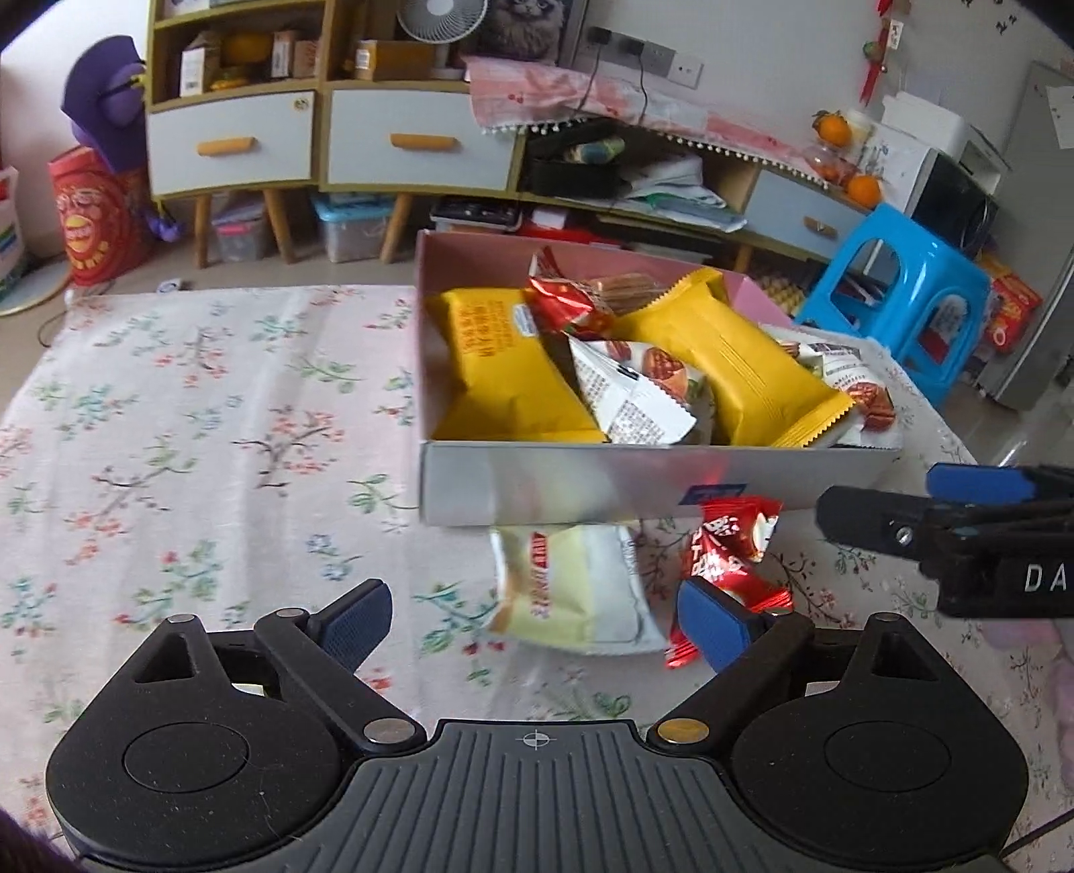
Prompt: Were both items moved onto the same ray from the camera without changing their distances, which would be the occluder, the blue stool at (x=934, y=274) or the red packet at (x=736, y=528)?
Response: the red packet

Prompt: If a robot asked for the rightmost of the red packet at (x=736, y=528) and the white-yellow packet at (x=568, y=583) picked the red packet at (x=736, y=528), did it make a mistake?
Response: no

Prompt: Tallying items from right to left across the image, does the red packet at (x=736, y=528) get tallied before the white-yellow packet at (x=568, y=583)?
Response: yes

